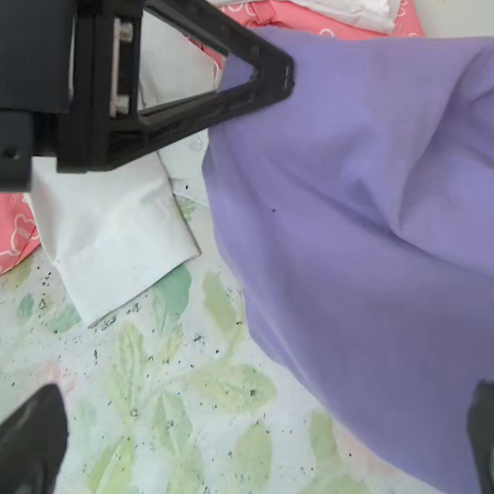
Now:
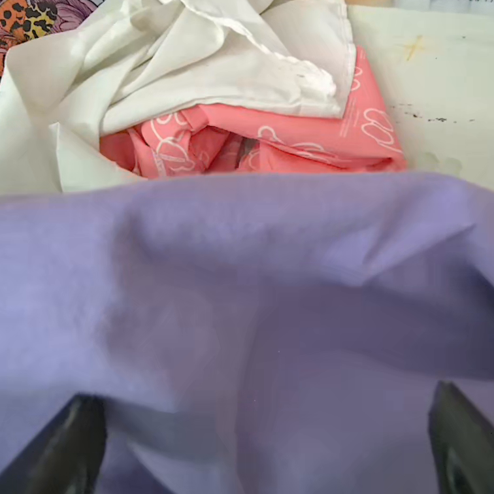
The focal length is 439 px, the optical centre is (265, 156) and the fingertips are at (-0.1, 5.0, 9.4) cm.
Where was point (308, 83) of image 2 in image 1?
[361, 3]
